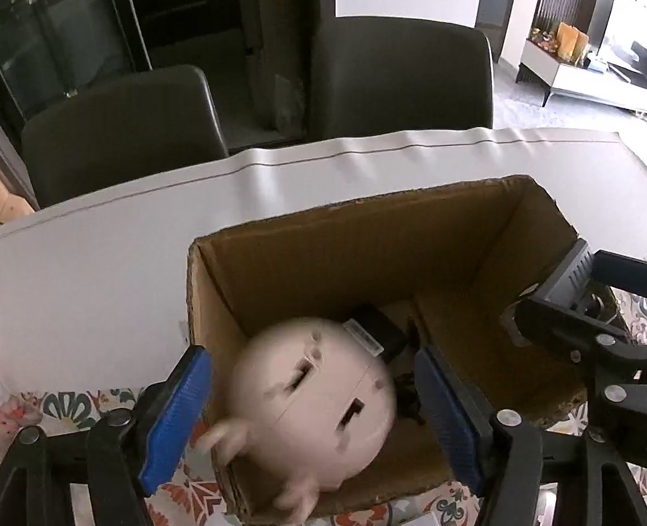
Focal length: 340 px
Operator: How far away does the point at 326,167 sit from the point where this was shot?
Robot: It's 43.0 centimetres away.
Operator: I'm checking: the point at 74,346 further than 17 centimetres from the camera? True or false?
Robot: True
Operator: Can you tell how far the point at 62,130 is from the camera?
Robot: Roughly 39.5 centimetres from the viewpoint.
